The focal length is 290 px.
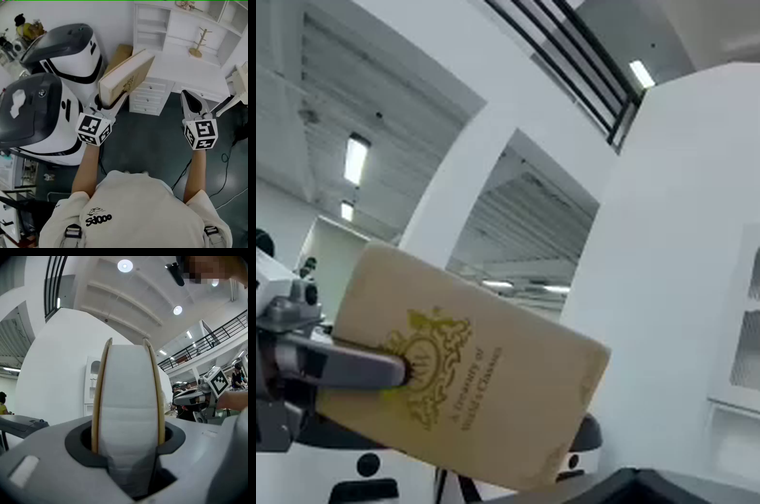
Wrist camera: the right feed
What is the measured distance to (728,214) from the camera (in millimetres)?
1072

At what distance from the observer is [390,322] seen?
0.752 ft

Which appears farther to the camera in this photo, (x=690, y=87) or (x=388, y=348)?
(x=690, y=87)

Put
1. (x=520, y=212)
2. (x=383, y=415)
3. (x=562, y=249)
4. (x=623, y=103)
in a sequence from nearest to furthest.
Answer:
1. (x=383, y=415)
2. (x=623, y=103)
3. (x=520, y=212)
4. (x=562, y=249)

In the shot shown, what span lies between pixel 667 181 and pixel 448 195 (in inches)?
45.18

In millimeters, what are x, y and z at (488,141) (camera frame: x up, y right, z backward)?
(549, -119, -1563)

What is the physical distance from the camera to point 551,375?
212mm

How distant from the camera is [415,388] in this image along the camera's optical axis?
217 mm

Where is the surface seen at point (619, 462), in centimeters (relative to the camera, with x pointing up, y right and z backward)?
(-88.9, 40.7, -95.2)

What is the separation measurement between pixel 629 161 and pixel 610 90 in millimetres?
804

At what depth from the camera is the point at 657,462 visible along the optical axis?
81.4 centimetres

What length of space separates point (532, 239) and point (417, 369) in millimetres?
3298

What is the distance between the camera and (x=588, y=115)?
2.15 metres

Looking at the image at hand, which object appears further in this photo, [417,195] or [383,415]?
[417,195]

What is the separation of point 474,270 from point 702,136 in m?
4.93

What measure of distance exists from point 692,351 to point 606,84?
2228 millimetres

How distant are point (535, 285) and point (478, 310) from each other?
4467 mm

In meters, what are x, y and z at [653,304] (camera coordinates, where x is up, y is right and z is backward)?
(-0.222, 0.650, -1.191)

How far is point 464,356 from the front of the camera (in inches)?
8.63

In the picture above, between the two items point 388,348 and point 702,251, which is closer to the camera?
point 388,348

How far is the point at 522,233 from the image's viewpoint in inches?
135.37

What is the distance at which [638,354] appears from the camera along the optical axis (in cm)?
113.8

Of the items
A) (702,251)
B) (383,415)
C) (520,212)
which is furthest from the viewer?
(520,212)
